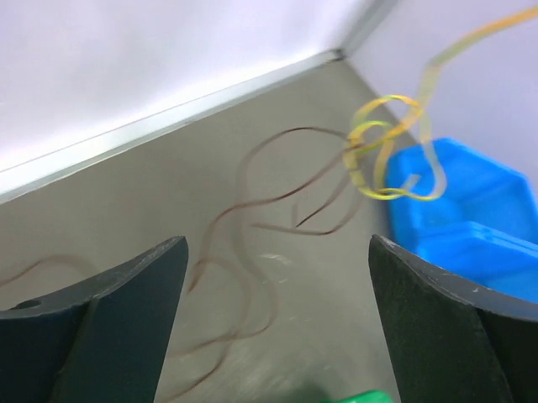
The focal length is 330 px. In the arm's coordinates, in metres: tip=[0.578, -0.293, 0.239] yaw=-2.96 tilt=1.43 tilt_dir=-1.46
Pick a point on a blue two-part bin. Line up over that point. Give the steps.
Blue two-part bin: pixel (477, 231)
Going straight down, the gripper lands at: (180, 325)
Error right in the image ≈ 0.335 m
Error up in the image ≈ 0.124 m
Image right, in the arm's axes = (cos(yaw), sin(yaw)) = (cos(-2.96), sin(-2.96)) = (-0.984, -0.181)
Image up, in the arm's axes = (-sin(yaw), cos(yaw)) = (0.181, -0.984)
Move = error right · image right + error up · image up = 0.335 · (-0.984, -0.181) + 0.124 · (0.181, -0.984) = (-0.307, -0.183) m
New position = tip + move = (0.578, -0.293) + (-0.307, -0.183) = (0.271, -0.476) m
Length of the move = √((-0.307)² + (-0.183)²) = 0.357 m
Lined up before moving (within 0.02 m)? 0.357 ≥ 0.02, so no
